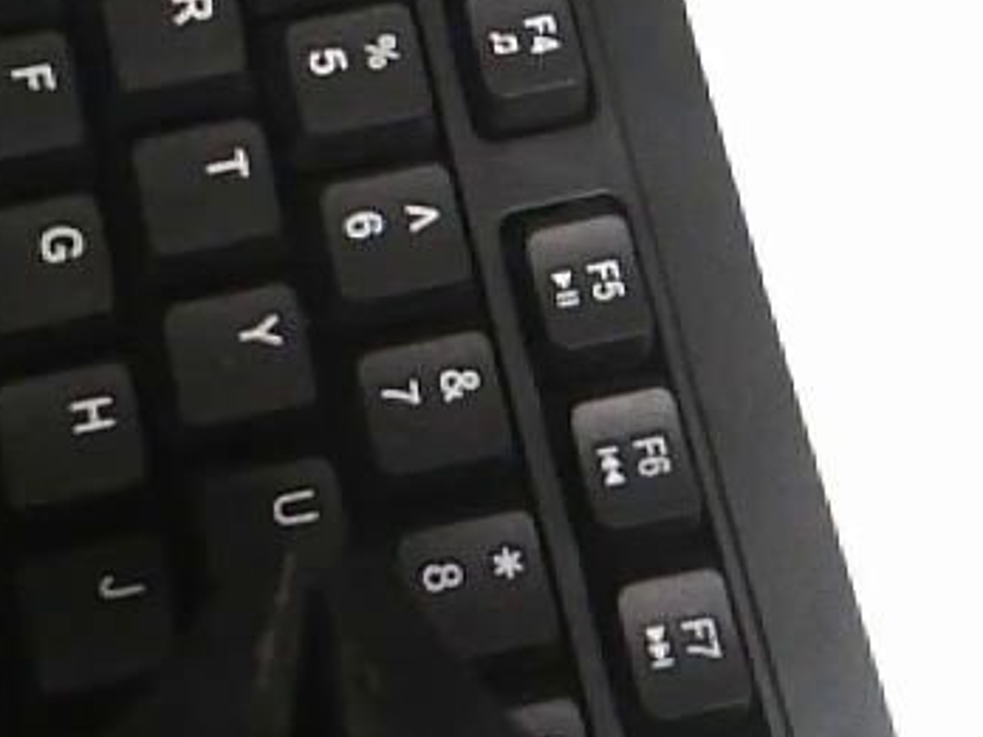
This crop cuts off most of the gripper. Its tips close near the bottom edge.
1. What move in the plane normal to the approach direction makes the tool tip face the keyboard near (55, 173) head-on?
1.1 inches to the left, then 1.4 inches up
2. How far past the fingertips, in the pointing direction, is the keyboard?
approx. 1.9 inches
